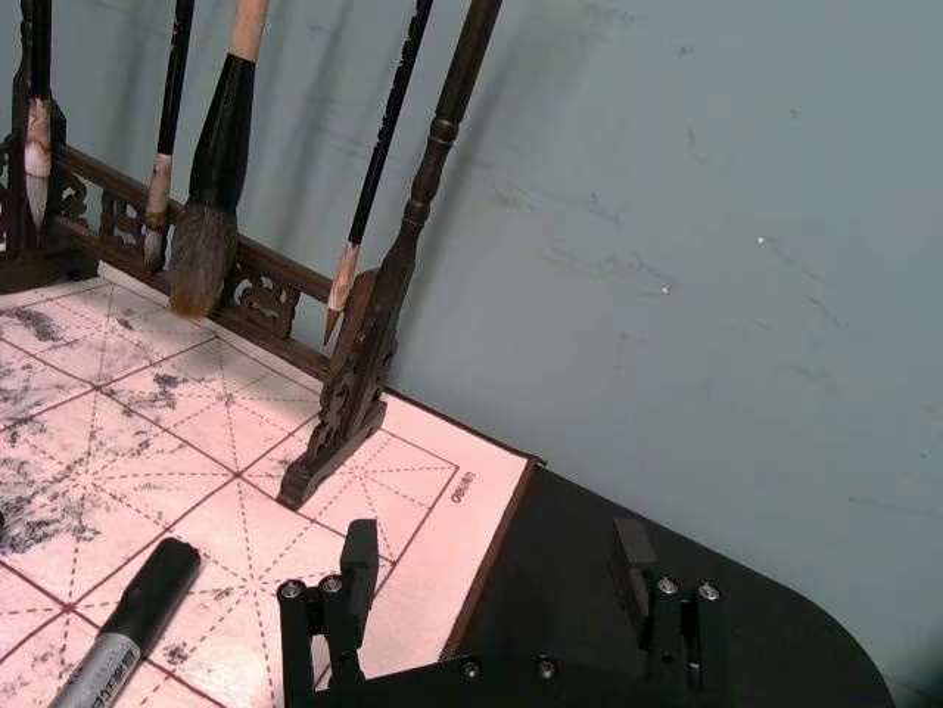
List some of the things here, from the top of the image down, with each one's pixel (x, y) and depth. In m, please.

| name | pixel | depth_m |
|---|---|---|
| calligraphy brush | [37, 152] | 0.330 |
| calligraphy brush | [158, 198] | 0.319 |
| dark wooden brush rack | [95, 211] | 0.442 |
| calligraphy brush | [205, 239] | 0.298 |
| white calligraphy practice mat | [127, 424] | 0.318 |
| black marker pen | [149, 602] | 0.223 |

